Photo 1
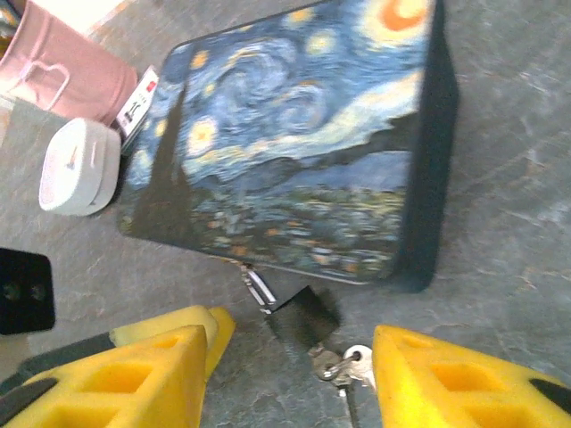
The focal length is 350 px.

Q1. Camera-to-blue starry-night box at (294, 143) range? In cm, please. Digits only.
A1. 15.0

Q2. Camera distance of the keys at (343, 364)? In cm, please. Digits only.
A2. 18.6

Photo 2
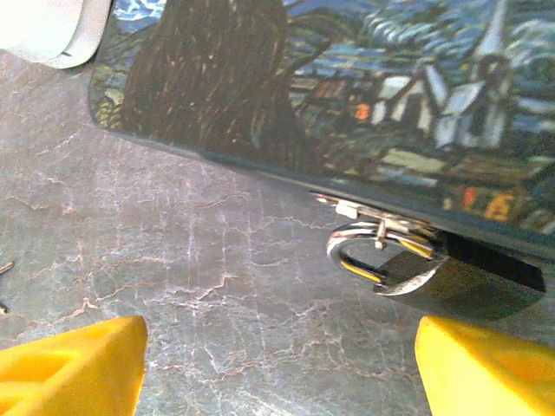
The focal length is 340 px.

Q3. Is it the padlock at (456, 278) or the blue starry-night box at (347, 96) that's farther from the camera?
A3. padlock

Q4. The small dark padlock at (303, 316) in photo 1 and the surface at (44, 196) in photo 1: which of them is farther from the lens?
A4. surface at (44, 196) in photo 1

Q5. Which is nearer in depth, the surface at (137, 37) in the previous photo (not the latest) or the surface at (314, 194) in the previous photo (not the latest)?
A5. surface at (314, 194) in the previous photo (not the latest)

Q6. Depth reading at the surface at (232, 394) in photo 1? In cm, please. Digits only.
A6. 21.9

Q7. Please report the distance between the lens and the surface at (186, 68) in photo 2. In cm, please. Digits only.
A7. 7.7

